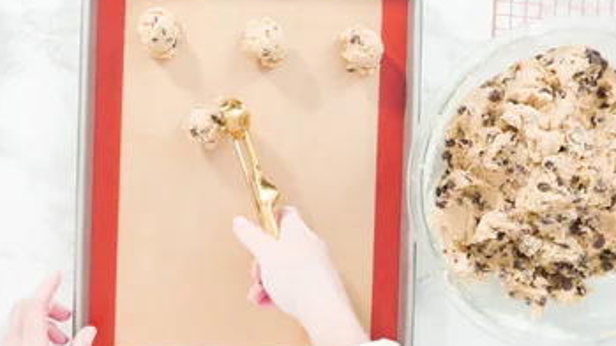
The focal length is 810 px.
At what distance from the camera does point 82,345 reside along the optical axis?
0.88 metres

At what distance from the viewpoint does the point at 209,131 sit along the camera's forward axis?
0.87 m

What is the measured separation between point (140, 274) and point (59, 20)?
31 centimetres

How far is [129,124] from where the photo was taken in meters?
0.90

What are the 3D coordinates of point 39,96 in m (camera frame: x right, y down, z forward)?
(-0.32, -0.09, 0.95)

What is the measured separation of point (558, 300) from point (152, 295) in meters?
0.44

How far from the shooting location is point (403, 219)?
0.92 metres

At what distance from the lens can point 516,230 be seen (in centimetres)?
76

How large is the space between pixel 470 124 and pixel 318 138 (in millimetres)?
185

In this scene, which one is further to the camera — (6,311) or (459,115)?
(6,311)

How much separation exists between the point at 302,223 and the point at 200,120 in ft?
0.52

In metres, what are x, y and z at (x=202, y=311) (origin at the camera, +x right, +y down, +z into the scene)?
(-0.12, 0.16, 0.93)

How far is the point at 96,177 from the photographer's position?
2.97 feet

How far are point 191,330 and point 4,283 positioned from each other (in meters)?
0.24

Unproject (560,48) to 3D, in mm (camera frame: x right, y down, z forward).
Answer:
(248, -123, 808)

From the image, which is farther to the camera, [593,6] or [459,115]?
[593,6]

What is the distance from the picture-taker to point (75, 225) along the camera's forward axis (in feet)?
2.95

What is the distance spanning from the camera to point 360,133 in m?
0.92

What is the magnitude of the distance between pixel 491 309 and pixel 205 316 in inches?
12.5

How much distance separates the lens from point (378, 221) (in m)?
0.93
